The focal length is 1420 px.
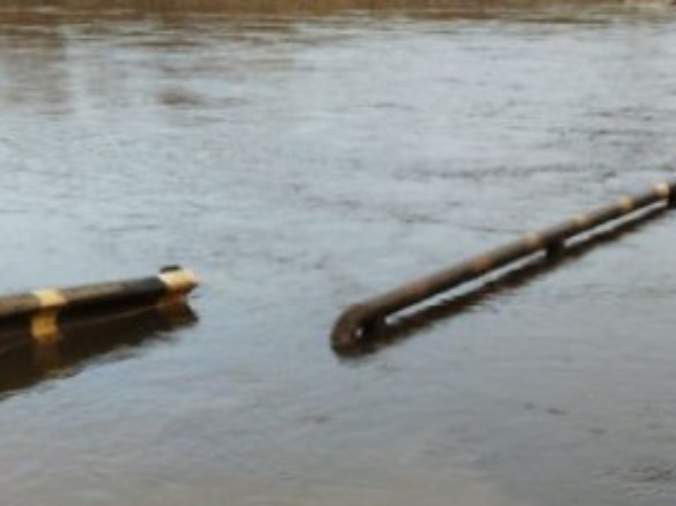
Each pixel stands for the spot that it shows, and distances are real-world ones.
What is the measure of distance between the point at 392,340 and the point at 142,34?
21053 millimetres

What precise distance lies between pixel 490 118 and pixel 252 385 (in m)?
8.84

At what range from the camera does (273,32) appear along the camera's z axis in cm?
2712

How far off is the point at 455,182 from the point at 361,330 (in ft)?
14.3

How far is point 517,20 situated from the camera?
30.3m

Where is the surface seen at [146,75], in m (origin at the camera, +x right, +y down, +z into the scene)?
(-2.38, -2.27, 18.95)

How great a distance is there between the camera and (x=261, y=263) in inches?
318

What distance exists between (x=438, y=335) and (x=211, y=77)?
494 inches

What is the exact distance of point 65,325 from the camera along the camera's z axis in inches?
262

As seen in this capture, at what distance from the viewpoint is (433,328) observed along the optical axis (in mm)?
6615

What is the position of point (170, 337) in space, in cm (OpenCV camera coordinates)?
(-74, 38, 661)

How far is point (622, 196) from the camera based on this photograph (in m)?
9.81

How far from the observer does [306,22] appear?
30.1 metres

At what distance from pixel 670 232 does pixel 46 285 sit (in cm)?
365

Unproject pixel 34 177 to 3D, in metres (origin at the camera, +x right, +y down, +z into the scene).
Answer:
(-2.16, -0.54, 10.89)

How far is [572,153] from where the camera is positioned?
1195cm

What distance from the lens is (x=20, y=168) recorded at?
11299 millimetres
